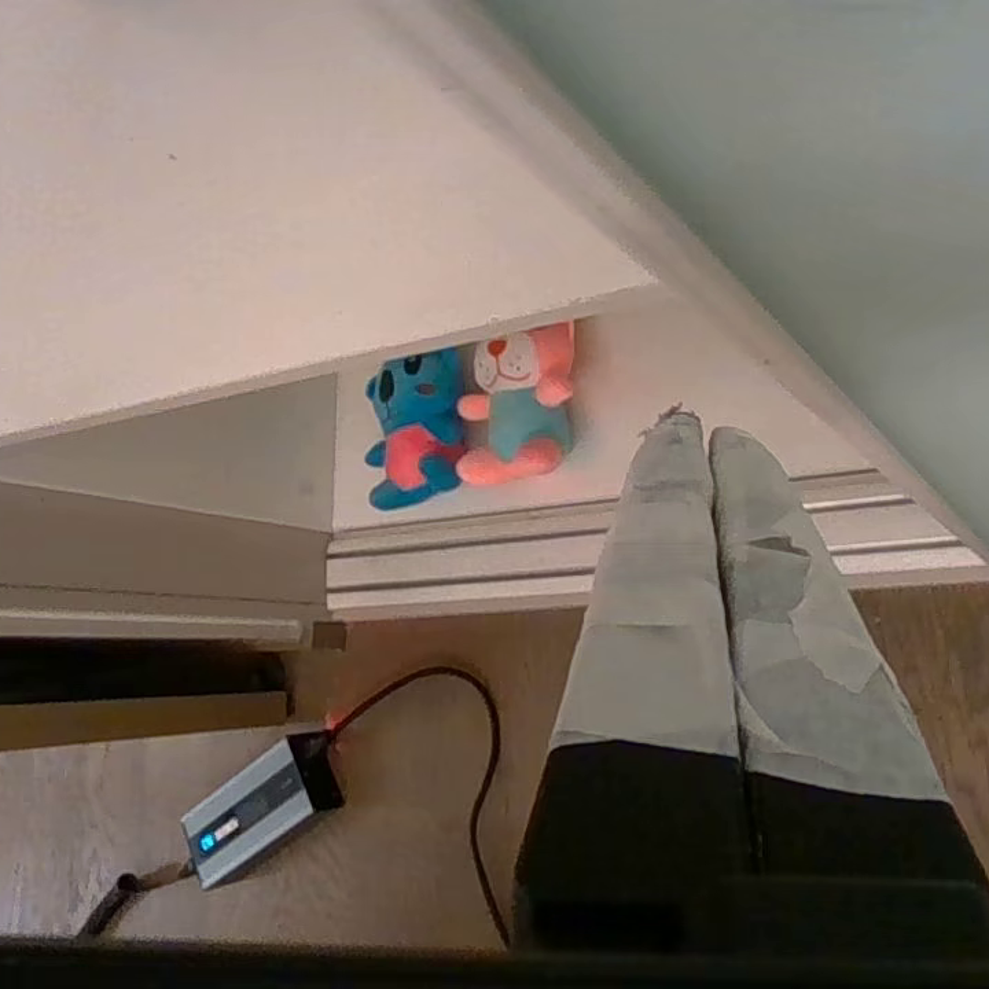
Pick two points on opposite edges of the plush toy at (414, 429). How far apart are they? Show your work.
True span ≈ 9.4 cm
Edge pixels: (382, 431), (463, 428)
Span in pixels = sqrt((463 - 382)^2 + (431 - 428)^2) = 81 px
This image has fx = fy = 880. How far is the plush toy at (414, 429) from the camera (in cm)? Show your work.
Distance from the camera = focal length * true span / span in pixels = 880 * 9.4 / 81 = 102.1 cm
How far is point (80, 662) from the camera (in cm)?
102.3
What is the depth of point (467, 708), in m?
1.07
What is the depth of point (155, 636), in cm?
100.3
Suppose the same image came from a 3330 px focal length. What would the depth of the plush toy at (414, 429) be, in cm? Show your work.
Distance from the camera = focal length * true span / span in pixels = 3330 * 9.4 / 81 = 386.4 cm
